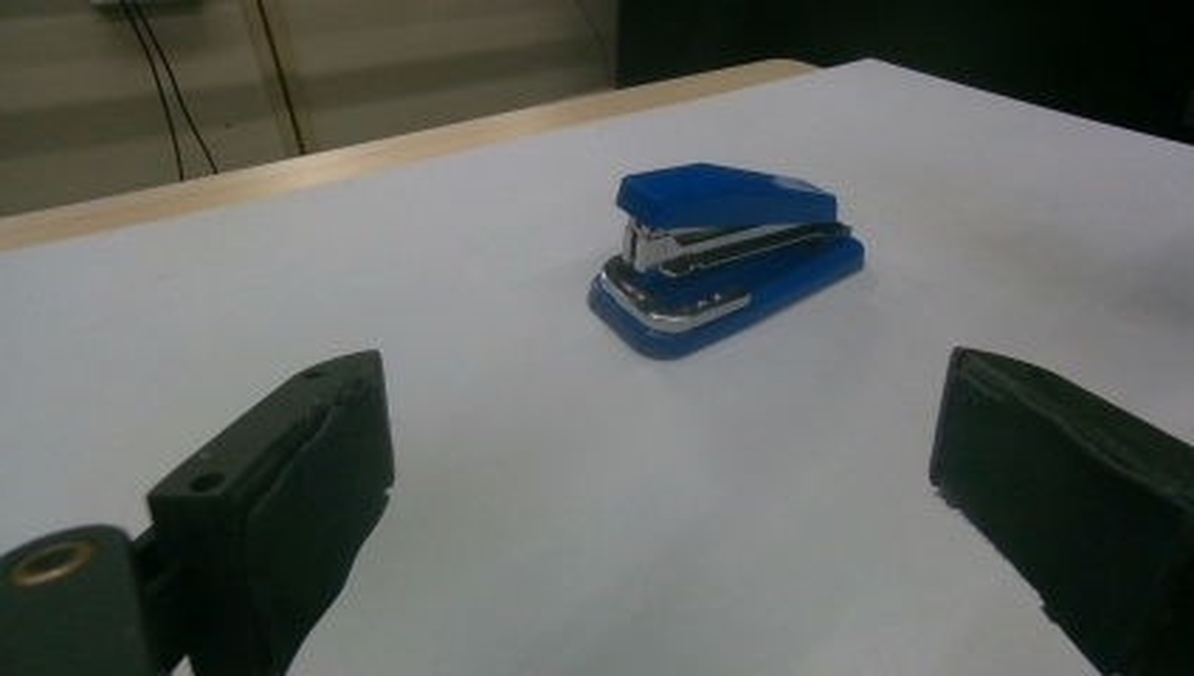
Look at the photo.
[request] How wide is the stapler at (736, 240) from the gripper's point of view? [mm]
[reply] 72 mm
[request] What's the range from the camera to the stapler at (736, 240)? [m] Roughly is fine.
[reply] 0.26 m
